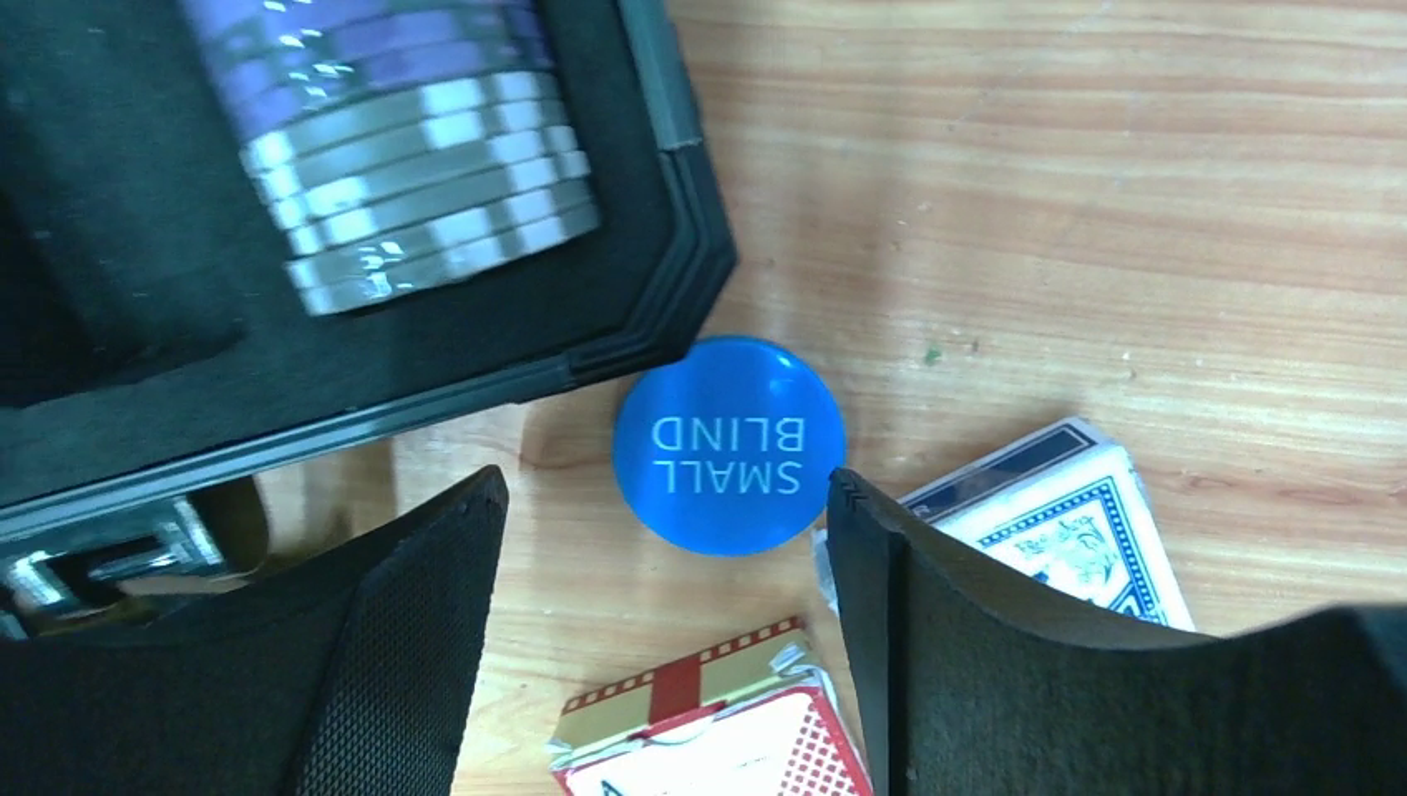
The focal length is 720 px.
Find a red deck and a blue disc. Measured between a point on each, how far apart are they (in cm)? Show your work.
Red deck: at (714, 738), depth ~ 15.9 cm
Blue disc: at (727, 441), depth ~ 15.4 cm
Offset across the image ~ 6.7 cm
Depth offset = 15.9 - 15.4 = 0.5 cm
Straight-line distance = sqrt(offset across the image**2 + depth offset**2) = sqrt(6.7**2 + 0.5**2) = 6.7 cm
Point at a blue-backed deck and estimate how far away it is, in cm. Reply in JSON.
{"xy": [1062, 514], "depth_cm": 14.4}
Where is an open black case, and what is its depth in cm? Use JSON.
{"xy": [682, 214], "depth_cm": 9.3}
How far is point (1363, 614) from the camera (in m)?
0.034
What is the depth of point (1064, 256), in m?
0.147
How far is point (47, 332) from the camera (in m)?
0.111
